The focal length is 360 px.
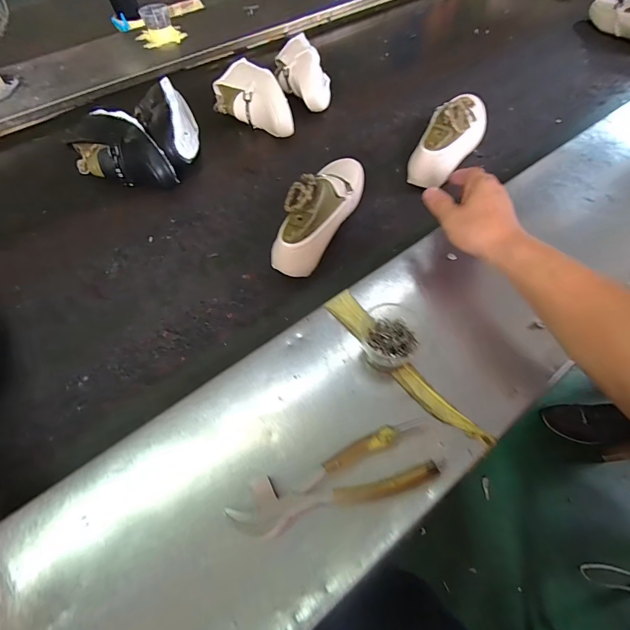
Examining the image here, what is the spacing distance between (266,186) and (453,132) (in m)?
0.31

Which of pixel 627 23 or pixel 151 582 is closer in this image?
pixel 151 582

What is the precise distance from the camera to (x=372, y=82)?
791mm

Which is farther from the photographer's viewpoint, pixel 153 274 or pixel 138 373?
pixel 153 274

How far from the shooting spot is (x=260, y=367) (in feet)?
1.28

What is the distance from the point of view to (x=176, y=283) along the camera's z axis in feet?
1.62

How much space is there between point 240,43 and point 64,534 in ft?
3.29

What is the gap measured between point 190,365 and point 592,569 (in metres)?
1.03

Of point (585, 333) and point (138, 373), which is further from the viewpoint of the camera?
point (138, 373)

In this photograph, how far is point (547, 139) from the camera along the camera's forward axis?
2.133 ft

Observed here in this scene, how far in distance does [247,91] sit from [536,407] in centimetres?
109.5

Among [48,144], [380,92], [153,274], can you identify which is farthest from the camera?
[380,92]

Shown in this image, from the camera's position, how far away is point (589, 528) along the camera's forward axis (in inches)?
35.51

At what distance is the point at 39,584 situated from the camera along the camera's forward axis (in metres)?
0.29

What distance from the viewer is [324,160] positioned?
2.100ft

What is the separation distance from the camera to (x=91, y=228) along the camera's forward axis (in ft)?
1.82

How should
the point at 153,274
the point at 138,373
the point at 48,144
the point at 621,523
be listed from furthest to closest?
1. the point at 621,523
2. the point at 48,144
3. the point at 153,274
4. the point at 138,373

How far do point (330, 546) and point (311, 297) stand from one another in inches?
11.20

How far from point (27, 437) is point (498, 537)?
1008 mm

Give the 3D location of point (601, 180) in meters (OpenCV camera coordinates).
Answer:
(0.426, -0.201, 0.535)

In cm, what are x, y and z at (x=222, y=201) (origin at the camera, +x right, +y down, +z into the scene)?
(-15.0, -18.3, 58.2)

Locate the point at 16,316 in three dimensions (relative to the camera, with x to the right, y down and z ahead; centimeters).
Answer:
(-38.4, 0.2, 46.2)

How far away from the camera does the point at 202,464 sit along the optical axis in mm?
334
